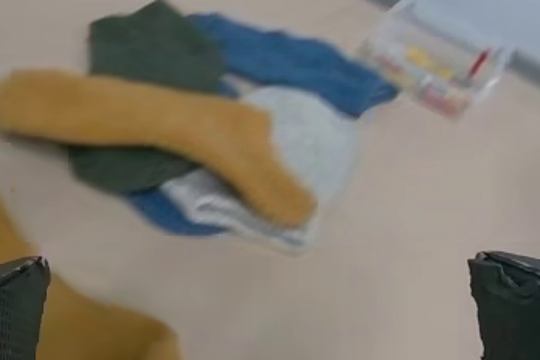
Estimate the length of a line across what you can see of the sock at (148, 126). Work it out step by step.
True span ≈ 14.6 cm
Edge pixels: (6, 78), (290, 174)
Span in the image = √((290 − 6)² + (174 − 78)²) = 300 px
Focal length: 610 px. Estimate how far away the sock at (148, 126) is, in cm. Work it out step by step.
Distance from the camera = focal length × true span / span in the image = 610 × 14.6 / 300 = 29.7 cm
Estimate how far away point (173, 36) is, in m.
0.378
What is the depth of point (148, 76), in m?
0.343
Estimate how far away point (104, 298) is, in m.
0.237
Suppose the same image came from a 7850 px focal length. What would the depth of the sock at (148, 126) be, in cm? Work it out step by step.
Distance from the camera = focal length × true span / span in the image = 7850 × 14.6 / 300 = 382.0 cm
